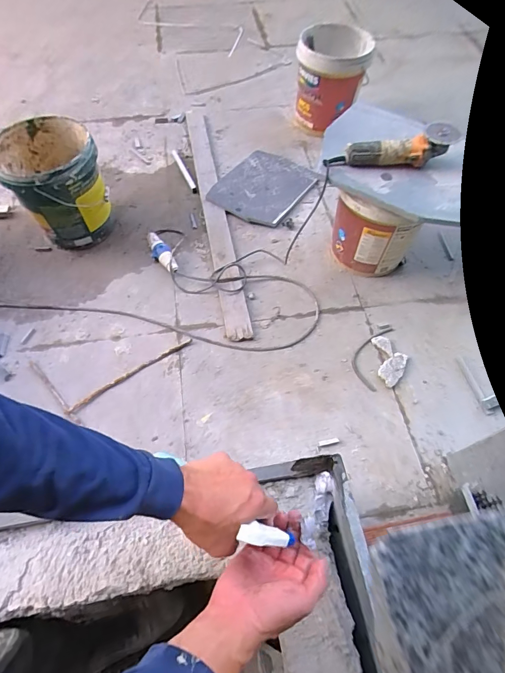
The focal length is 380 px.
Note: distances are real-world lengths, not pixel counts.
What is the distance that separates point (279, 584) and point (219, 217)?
50.22 inches

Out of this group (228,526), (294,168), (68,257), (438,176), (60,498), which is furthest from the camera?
(294,168)

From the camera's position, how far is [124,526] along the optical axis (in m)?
0.60

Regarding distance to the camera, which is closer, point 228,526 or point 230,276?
point 228,526

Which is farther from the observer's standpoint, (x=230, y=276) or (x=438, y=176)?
(x=230, y=276)

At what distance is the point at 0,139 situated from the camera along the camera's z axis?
1.27 meters

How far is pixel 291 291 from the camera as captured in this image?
1315 millimetres

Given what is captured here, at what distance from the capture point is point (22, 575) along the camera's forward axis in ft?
1.86

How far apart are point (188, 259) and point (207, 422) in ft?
2.05

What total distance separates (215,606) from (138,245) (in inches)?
49.66

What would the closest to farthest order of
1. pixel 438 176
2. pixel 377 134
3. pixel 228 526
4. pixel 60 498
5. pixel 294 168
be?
pixel 60 498
pixel 228 526
pixel 438 176
pixel 377 134
pixel 294 168

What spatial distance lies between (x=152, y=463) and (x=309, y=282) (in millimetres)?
1063

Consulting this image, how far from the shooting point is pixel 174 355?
3.853 feet

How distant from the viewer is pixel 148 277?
4.406 feet

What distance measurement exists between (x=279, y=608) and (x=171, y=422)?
71.1 centimetres

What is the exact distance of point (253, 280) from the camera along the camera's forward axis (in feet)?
4.36

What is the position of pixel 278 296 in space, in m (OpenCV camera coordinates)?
(0.089, -0.135, 1.304)

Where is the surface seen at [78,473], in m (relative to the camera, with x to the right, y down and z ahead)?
(-0.145, 0.115, 0.320)

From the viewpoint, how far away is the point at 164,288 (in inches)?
51.73

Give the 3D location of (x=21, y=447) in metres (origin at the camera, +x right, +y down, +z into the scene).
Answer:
(-0.176, 0.085, 0.292)

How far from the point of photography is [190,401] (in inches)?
43.02

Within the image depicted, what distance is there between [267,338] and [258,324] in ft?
0.21

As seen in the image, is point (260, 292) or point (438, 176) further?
point (260, 292)
